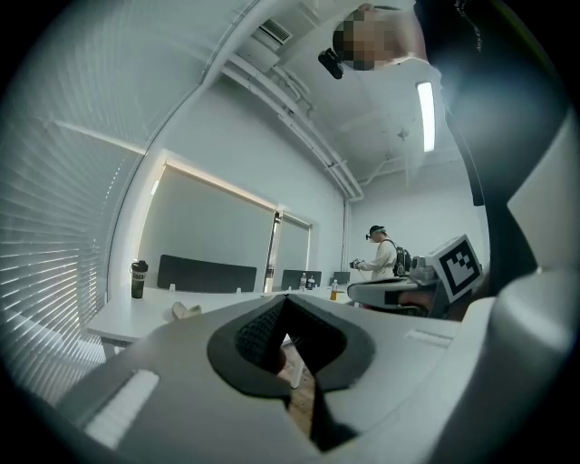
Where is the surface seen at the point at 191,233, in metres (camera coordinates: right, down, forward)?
(-0.823, 0.030, 1.042)

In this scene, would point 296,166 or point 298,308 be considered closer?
point 298,308

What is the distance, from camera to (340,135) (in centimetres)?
233.9

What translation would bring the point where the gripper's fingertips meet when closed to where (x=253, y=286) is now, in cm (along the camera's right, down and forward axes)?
(-33.0, 48.9, 111.5)

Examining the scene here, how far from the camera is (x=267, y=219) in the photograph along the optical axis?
1.662 metres

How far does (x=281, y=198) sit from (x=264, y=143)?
2.429 ft

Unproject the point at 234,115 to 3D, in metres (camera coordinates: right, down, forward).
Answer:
(-0.606, -1.313, 1.241)

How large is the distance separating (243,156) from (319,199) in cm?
147.7

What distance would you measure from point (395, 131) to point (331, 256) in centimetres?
280.8

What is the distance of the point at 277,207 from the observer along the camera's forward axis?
1753mm

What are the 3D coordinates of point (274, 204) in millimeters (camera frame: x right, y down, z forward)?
(-163, -319, 1681)

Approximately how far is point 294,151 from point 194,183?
1.554 m

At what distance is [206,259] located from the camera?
111.2 cm

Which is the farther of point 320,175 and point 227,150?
point 320,175

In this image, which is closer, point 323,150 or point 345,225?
point 323,150

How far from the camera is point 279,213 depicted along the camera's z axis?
73.79 inches

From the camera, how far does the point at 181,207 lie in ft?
3.253

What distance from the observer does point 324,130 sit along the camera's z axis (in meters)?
2.292

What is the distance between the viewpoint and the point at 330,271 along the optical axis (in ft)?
8.061

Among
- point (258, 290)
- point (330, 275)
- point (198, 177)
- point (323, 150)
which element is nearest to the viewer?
point (198, 177)

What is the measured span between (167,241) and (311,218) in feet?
5.947

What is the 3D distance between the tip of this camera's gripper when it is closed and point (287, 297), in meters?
0.011

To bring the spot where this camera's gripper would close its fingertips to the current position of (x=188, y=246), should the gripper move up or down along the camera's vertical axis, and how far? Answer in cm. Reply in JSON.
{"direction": "down", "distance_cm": 8.5}

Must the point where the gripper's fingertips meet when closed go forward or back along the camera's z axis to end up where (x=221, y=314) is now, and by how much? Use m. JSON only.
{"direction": "back", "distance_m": 0.038}

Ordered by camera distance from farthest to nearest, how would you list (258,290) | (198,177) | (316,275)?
(316,275)
(258,290)
(198,177)

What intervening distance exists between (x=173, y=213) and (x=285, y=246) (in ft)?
4.505

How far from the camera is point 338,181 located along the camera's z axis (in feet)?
8.852
